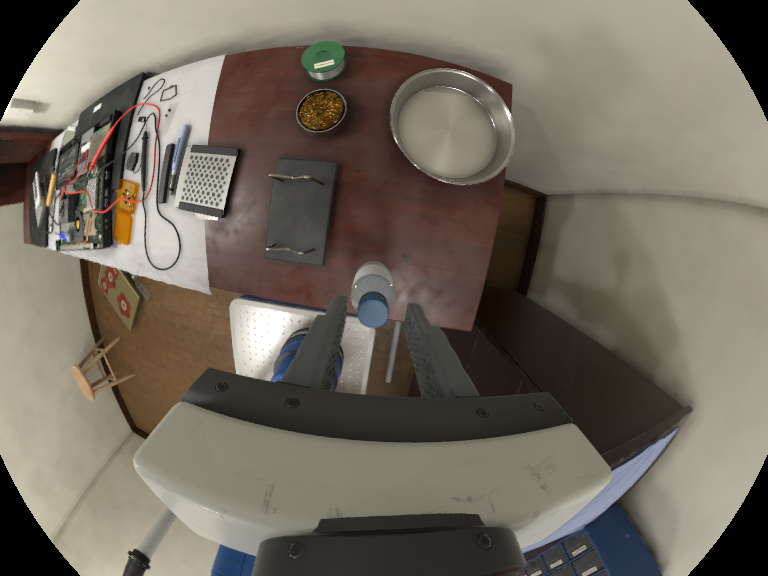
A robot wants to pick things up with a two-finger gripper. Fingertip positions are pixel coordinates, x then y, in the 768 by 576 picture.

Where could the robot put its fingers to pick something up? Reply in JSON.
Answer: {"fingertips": [[293, 130], [353, 101]]}

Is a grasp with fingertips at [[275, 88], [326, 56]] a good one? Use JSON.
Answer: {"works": false, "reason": "finger_hits_object"}

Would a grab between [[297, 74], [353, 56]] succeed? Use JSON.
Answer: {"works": true}

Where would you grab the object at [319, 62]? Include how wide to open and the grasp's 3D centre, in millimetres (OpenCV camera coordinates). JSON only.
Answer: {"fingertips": [[298, 73], [352, 57]], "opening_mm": 74, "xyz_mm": [-76, -288, 229]}

